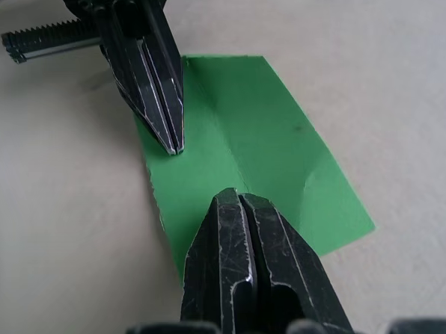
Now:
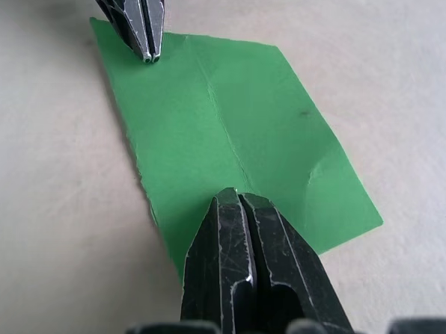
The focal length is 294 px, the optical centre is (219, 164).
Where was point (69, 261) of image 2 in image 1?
[104, 271]
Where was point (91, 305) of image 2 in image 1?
[125, 306]
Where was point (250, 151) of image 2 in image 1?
[248, 152]
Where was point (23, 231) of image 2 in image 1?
[65, 251]
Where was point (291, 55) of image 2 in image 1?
[276, 59]
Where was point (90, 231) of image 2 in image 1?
[118, 243]
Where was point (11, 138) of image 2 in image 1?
[48, 177]
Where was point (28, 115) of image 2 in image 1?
[58, 156]
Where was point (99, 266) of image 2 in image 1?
[128, 272]
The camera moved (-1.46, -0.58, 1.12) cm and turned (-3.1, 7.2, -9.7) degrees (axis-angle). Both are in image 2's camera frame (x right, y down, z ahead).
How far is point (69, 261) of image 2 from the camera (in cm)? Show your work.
Match in image 1: (104, 271)
Lens distortion: small
Without the rotation = (104, 271) rotated by (3.1, -7.2, 9.7) degrees = (45, 235)
Disparity in y = 235 - 261 = -26 px
Pixels from centre = 235 - 164 = 71 px
Depth = (focal length * move down - pixels from centre * move ahead) / disparity = (294 * (-0.58) - 71 * 1.12) / (-26) = (-170.52 - 79.52) / (-26) = -250.04 / (-26) = 9.6 cm
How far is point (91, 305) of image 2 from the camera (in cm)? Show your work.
Match in image 1: (125, 306)
Lens distortion: small
Without the rotation = (125, 306) rotated by (3.1, -7.2, 9.7) degrees = (63, 273)
Disparity in y = 273 - 305 = -32 px
Pixels from centre = 273 - 164 = 109 px
Depth = (focal length * move down - pixels from centre * move ahead) / disparity = (294 * (-0.58) - 109 * 1.12) / (-32) = (-170.52 - 122.08) / (-32) = -292.6 / (-32) = 9.1 cm
